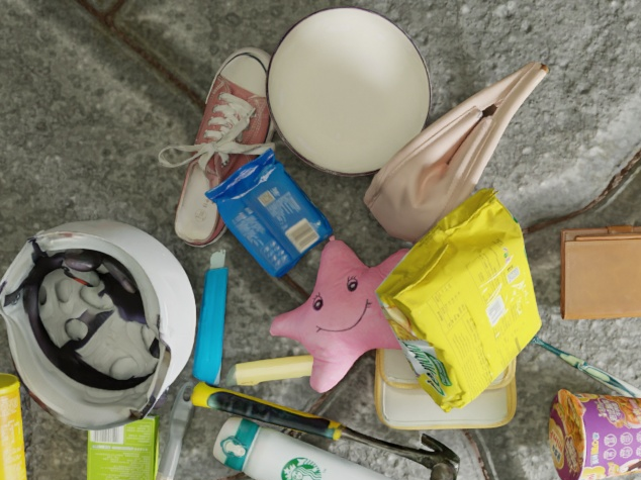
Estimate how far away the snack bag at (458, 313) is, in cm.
96.3
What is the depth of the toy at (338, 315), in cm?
108.2
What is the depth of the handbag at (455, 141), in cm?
100.5
